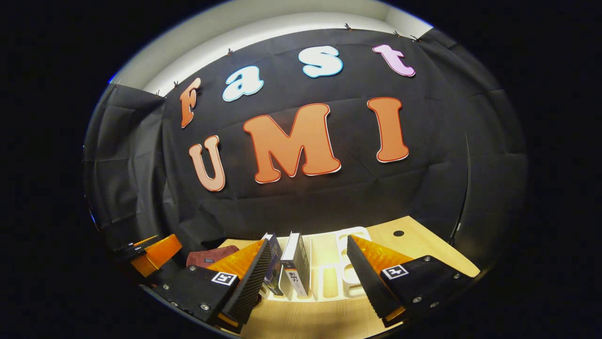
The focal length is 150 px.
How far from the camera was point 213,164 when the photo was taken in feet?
2.201

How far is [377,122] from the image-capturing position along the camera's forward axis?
508 millimetres

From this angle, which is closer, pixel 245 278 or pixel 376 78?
pixel 245 278

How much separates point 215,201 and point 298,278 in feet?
2.125

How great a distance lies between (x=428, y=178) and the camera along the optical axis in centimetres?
54.6

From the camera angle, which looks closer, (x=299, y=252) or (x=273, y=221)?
(x=299, y=252)

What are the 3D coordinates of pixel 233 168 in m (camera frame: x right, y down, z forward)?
(-0.319, -0.027, 0.659)

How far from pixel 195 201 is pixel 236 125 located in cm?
60.5

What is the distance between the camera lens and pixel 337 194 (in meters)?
0.629

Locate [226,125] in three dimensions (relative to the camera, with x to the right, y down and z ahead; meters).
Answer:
(-0.345, -0.253, 0.607)

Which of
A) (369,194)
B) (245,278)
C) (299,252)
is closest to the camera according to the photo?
(245,278)

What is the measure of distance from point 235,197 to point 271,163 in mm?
287

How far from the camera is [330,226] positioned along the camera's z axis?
0.695 m

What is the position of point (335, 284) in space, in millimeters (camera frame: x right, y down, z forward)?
(114, 425, 372)

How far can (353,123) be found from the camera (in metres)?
0.525

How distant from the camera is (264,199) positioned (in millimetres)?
681

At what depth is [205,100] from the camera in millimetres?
582

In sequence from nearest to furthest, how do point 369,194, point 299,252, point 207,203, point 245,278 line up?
point 245,278, point 299,252, point 369,194, point 207,203

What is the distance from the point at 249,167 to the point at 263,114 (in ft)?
0.887

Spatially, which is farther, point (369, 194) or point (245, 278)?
point (369, 194)

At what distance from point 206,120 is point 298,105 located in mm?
475

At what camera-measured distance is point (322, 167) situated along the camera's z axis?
59.2 cm

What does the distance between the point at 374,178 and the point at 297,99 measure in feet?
1.593
